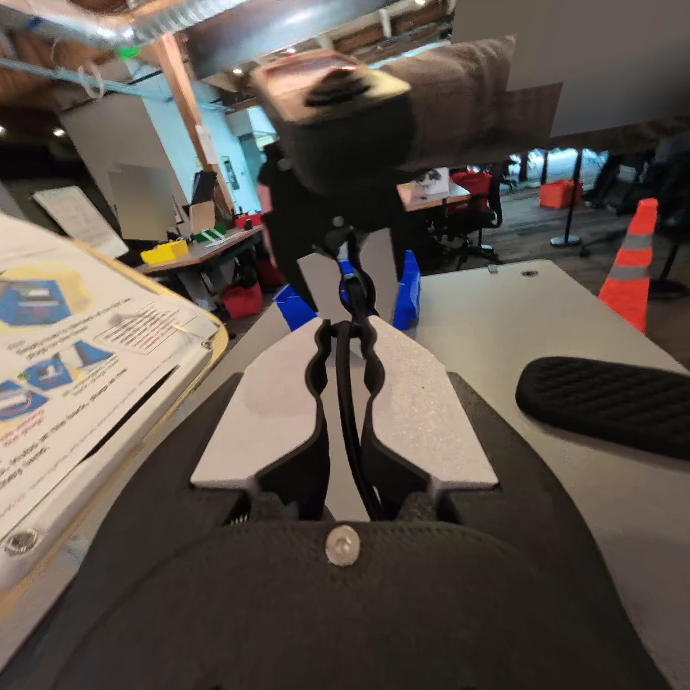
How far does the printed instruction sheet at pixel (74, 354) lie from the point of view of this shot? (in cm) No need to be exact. The depth is 25 centimeters.
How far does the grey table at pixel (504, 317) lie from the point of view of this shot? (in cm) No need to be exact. The depth is 55 centimeters.
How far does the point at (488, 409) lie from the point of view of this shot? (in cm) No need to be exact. The depth is 8 centimeters.
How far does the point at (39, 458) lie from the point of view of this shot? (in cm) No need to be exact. The depth is 19 centimeters.
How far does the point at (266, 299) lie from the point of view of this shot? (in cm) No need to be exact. The depth is 325 centimeters.
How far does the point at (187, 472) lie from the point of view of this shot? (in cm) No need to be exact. The depth is 6 centimeters.
